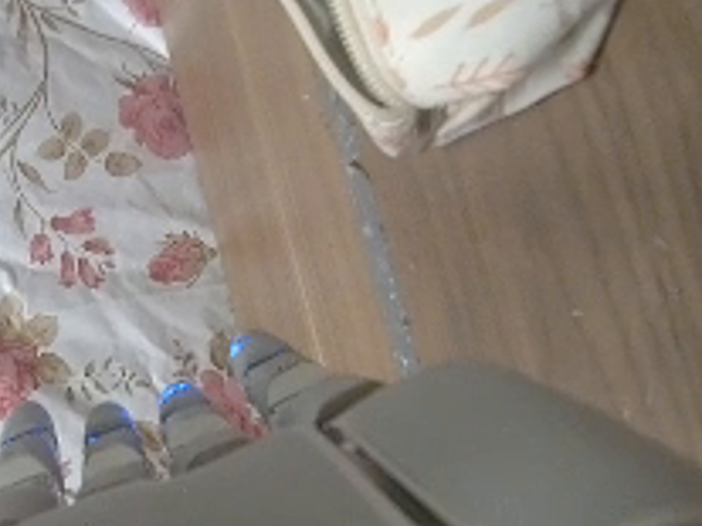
### What distance separates the surface at (x=45, y=327) from the camera?
A: 470 mm B: 766 mm
A

### How far is the surface at (x=269, y=313) from where the picture was taken?
A: 843 mm B: 442 mm C: 232 mm
B

### Is the camera closer to the surface at (x=486, y=8) than to the surface at (x=127, y=276)?
A: Yes B: No
A

### Camera-to-surface at (x=551, y=1) range?
A: 104 mm B: 163 mm
B

### Looking at this photo, what's the depth of the surface at (x=225, y=191)?
A: 327 mm B: 475 mm
B

### Please tell me the depth of the surface at (x=184, y=320) as seen from the camera.
A: 1092 mm B: 240 mm C: 2331 mm D: 512 mm
D

